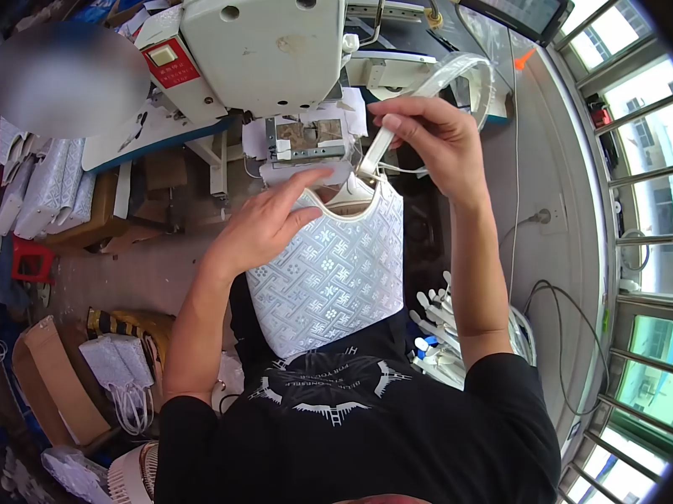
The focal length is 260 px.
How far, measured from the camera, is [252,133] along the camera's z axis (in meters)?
0.34

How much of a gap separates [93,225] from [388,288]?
838mm

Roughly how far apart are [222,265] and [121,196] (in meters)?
0.66

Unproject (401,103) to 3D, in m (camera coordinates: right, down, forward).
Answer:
(0.059, -0.133, 0.201)

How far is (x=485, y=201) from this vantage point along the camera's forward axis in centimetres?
24.2

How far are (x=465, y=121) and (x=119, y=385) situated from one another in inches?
57.48

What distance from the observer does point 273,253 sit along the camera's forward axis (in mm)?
295

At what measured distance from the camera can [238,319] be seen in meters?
0.56

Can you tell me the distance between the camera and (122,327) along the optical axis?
0.84 meters

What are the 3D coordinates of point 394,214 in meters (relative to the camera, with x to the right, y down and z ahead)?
(0.100, -0.065, 0.442)

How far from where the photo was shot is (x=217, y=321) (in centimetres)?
29.9

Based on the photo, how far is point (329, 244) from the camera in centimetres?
36.0

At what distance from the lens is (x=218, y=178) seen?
99.7 centimetres

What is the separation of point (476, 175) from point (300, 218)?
0.662 feet

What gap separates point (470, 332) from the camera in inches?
13.10

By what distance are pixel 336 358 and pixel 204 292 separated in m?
0.21

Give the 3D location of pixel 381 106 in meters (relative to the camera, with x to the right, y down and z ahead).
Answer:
(0.042, -0.131, 0.206)
